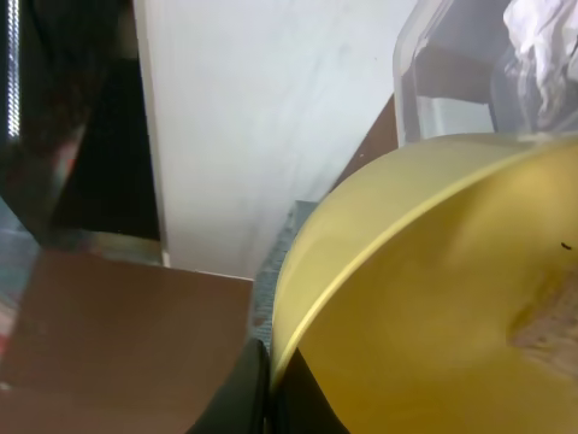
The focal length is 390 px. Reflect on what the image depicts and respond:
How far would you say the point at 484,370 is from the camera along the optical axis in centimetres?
15.9

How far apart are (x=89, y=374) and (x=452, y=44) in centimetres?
121.6

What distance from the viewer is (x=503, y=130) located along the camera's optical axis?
0.318 meters

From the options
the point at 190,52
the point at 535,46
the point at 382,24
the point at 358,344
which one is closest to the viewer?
the point at 358,344

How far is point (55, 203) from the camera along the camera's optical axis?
4.107ft

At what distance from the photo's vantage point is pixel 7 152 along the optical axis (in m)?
1.190

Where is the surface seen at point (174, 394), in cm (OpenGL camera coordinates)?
(-34.0, -52.4, -113.2)

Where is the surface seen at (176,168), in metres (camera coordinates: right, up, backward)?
(-0.234, 0.101, -0.798)

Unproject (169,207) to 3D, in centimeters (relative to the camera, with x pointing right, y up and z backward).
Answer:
(-29.8, 2.2, -95.5)

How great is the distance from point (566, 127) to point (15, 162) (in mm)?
1434

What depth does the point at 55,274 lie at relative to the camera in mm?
1213

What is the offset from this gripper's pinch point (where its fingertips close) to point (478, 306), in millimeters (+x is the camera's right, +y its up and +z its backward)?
(80, -1, -63)

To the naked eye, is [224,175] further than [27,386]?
No

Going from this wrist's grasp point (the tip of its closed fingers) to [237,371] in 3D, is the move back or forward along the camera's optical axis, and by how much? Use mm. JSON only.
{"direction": "back", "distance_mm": 21}

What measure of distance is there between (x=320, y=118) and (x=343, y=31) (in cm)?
16.1

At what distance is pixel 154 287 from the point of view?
1.269 meters

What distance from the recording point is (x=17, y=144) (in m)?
1.189

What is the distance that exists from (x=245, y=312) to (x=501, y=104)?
1.110 meters

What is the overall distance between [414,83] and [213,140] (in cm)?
46.9

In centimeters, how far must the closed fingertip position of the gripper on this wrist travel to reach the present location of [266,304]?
98.9

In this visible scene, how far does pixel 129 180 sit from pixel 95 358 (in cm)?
55.7

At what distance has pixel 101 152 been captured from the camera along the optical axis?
4.004 ft

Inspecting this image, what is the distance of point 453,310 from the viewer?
0.158 m

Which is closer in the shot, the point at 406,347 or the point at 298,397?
the point at 298,397

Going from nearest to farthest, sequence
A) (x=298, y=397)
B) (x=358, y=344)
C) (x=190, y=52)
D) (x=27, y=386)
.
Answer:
(x=298, y=397)
(x=358, y=344)
(x=190, y=52)
(x=27, y=386)

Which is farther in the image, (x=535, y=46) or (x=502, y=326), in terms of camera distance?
(x=535, y=46)

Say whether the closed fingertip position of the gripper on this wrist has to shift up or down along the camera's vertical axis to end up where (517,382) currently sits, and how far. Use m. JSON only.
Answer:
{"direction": "down", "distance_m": 0.030}
